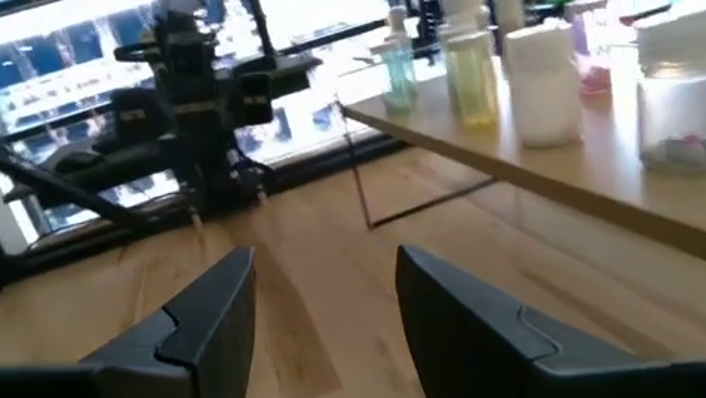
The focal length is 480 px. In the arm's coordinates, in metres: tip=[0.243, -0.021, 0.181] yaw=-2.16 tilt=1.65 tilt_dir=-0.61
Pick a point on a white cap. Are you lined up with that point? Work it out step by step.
White cap: at (691, 37)
Where the gripper would land if it went straight down: below the image
Offset right in the image ≈ 0.153 m
Offset up in the image ≈ 0.091 m
Image right, in the arm's axes = (cos(yaw), sin(yaw)) = (cos(-2.16), sin(-2.16)) = (-0.556, -0.831)
Image up, in the arm's axes = (-sin(yaw), cos(yaw)) = (0.831, -0.556)
Move = offset right × image right + offset up × image up = 0.153 × (-0.556, -0.831) + 0.091 × (0.831, -0.556) = (-0.009, -0.178) m
Target = tip + move = (0.243, -0.021) + (-0.009, -0.178) = (0.234, -0.199) m
Distance to move = √((-0.009)² + (-0.178)²) = 0.178 m
Lined up (within 0.02 m)? 0.178 ≥ 0.02, so no
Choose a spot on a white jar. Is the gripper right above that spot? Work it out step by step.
White jar: at (543, 74)
Where the gripper would land if it went straight down: below the image
Offset right in the image ≈ 0.126 m
Offset up in the image ≈ 0.157 m
Image right, in the arm's axes = (cos(yaw), sin(yaw)) = (cos(-2.16), sin(-2.16)) = (-0.556, -0.831)
Image up, in the arm's axes = (-sin(yaw), cos(yaw)) = (0.831, -0.556)
Move = offset right × image right + offset up × image up = 0.126 × (-0.556, -0.831) + 0.157 × (0.831, -0.556) = (0.060, -0.192) m
Target = tip + move = (0.243, -0.021) + (0.060, -0.192) = (0.303, -0.213) m
Distance to move = √(0.060² + (-0.192)²) = 0.201 m
Lined up (within 0.02 m)? 0.201 ≥ 0.02, so no
